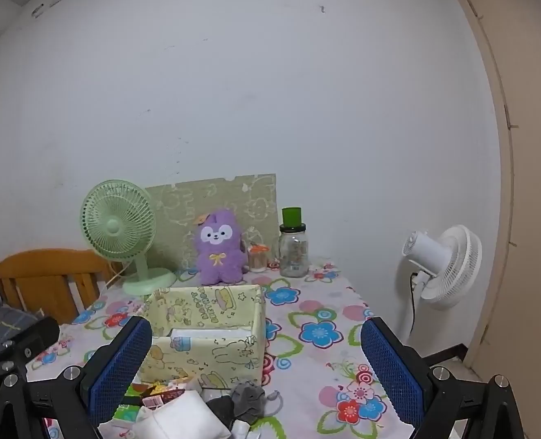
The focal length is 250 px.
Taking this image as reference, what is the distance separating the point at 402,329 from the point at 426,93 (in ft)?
3.185

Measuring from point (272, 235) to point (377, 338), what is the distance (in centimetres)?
71.6

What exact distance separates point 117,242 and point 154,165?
299mm

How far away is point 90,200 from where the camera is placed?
0.513m

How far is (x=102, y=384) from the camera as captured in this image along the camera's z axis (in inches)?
2.06

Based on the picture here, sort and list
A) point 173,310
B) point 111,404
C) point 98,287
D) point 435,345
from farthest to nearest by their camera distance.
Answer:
1. point 435,345
2. point 98,287
3. point 173,310
4. point 111,404

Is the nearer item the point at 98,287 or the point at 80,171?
the point at 80,171

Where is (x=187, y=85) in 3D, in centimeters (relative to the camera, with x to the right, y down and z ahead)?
(-25.4, -43.6, 69.5)

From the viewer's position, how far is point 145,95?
68.5 centimetres

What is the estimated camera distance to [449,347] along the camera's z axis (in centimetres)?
98.5

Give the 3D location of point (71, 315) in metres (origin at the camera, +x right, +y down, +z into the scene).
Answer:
(-0.836, 0.383, 0.758)

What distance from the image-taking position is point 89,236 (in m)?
0.533

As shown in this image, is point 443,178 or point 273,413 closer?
point 273,413

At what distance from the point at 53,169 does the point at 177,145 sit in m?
0.531

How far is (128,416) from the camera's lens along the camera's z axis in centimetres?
20.3

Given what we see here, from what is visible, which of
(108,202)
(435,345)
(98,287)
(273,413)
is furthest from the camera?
(435,345)

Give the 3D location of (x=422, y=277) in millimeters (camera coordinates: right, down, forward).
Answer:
(494, 173, 695)

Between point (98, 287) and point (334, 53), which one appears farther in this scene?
point (98, 287)

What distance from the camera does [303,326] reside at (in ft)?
1.452

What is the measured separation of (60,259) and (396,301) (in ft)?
4.381

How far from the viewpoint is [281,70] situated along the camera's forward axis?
71.0 cm

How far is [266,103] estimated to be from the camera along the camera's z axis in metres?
0.727

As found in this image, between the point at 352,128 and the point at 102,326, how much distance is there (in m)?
0.902
